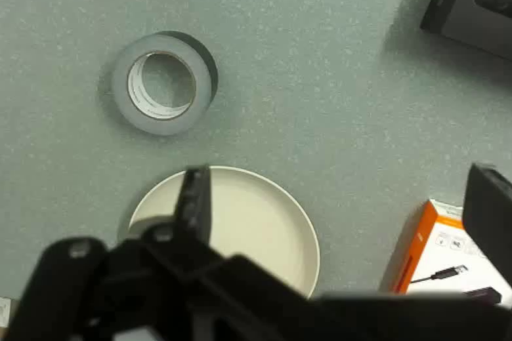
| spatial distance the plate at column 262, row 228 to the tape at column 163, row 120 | 7.8 in |
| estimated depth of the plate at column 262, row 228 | 25.1 in |
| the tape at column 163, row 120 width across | 4.5 in |
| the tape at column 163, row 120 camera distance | 22.3 in |
